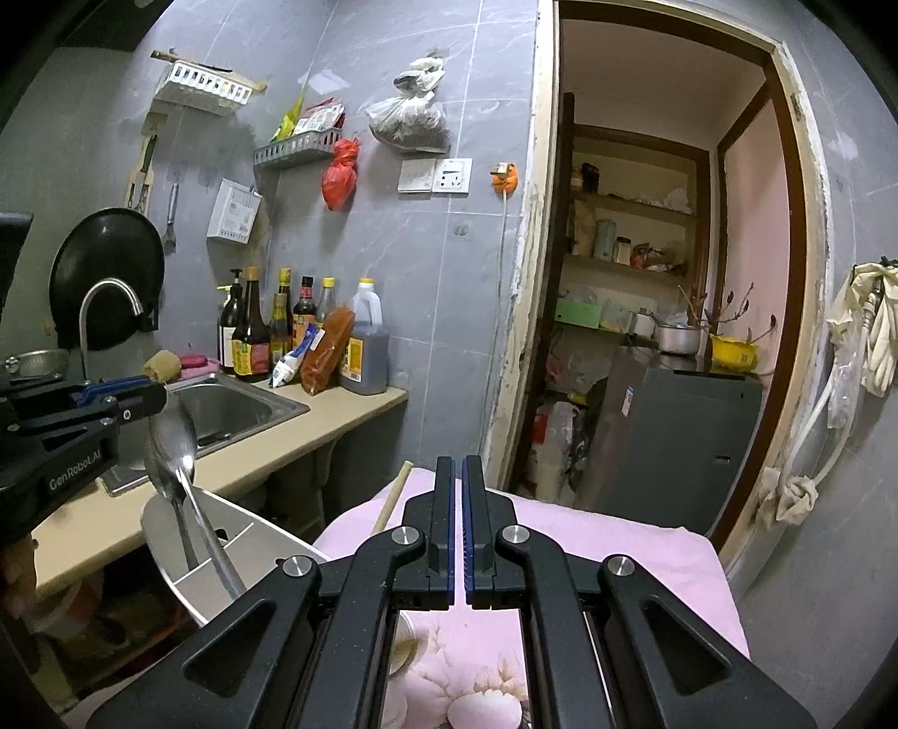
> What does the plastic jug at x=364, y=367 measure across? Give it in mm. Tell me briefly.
Something like 82 millimeters.
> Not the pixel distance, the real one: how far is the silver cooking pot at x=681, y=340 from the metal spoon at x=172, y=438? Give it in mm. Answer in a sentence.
My estimate is 1461 millimeters.
